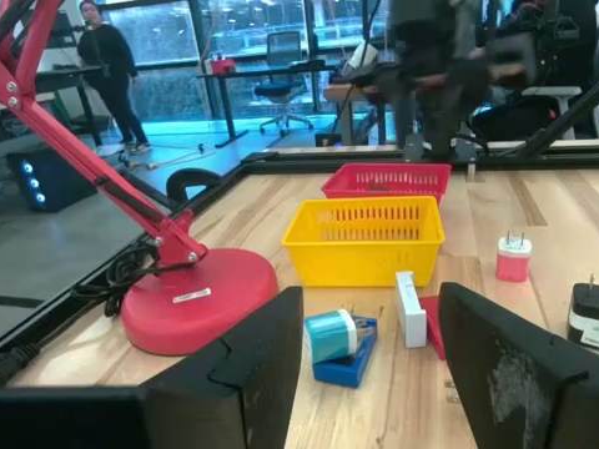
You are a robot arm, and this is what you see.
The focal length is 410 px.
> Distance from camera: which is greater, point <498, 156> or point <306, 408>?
Point <498, 156>
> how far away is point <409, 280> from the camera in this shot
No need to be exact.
34 cm
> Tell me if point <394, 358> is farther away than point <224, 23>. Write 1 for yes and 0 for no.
0
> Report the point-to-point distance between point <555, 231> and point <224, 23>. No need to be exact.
483 cm
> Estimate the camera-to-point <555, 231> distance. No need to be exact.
45 cm
